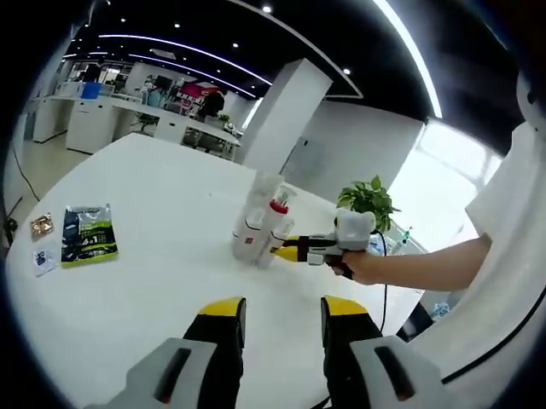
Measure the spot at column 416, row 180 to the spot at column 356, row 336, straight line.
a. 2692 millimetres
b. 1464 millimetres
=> a
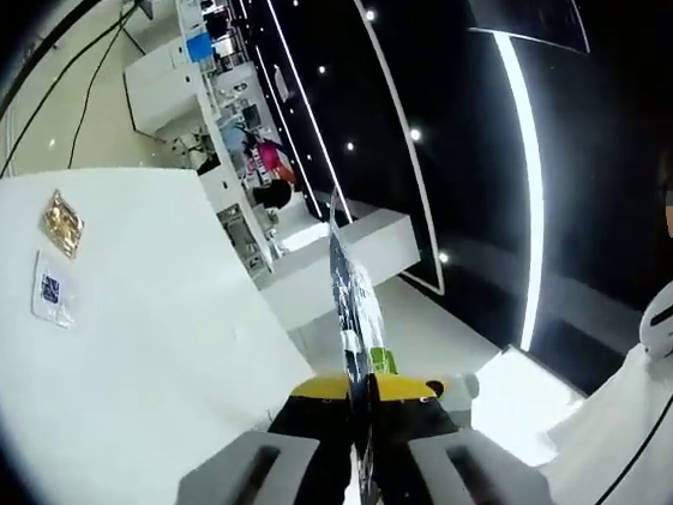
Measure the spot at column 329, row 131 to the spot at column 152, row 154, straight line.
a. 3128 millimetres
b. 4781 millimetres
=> a
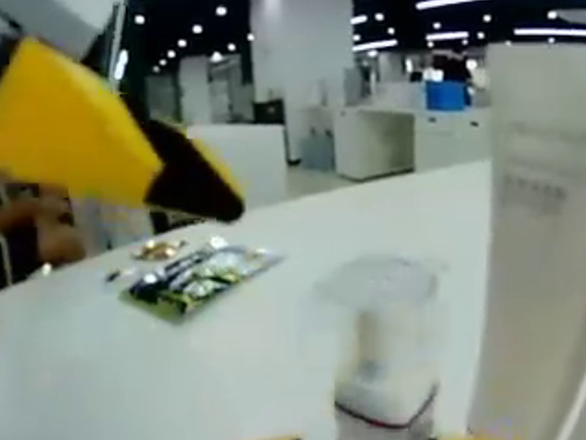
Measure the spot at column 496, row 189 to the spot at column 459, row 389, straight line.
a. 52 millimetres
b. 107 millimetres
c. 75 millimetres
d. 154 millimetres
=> d
